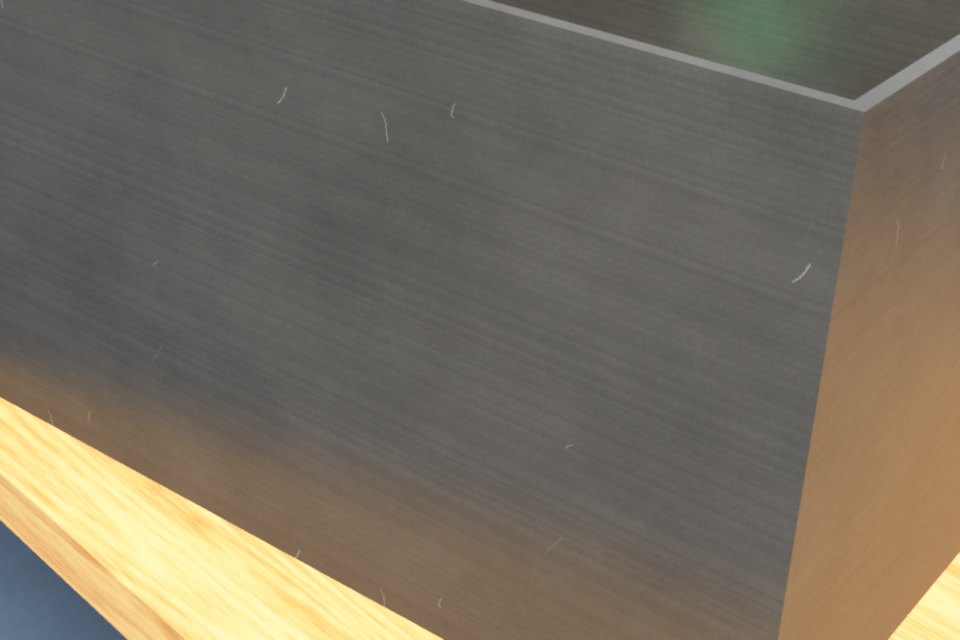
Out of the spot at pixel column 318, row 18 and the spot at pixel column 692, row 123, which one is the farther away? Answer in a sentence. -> Between the spot at pixel column 318, row 18 and the spot at pixel column 692, row 123, the object deeper in the scene is the spot at pixel column 318, row 18.
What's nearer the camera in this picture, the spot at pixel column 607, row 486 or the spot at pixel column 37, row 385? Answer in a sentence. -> Between the spot at pixel column 607, row 486 and the spot at pixel column 37, row 385, the one closer to the camera is the spot at pixel column 607, row 486.
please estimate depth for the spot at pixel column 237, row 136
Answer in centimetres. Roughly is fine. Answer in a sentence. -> The depth of the spot at pixel column 237, row 136 is 49 cm.
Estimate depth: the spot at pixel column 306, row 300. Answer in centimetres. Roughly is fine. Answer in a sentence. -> The distance from the camera to the spot at pixel column 306, row 300 is 50 cm.
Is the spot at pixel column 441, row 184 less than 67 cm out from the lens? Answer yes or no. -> yes
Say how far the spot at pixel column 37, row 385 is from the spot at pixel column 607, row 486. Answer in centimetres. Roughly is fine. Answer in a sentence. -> The Euclidean distance from the spot at pixel column 37, row 385 to the spot at pixel column 607, row 486 measures 27 cm.
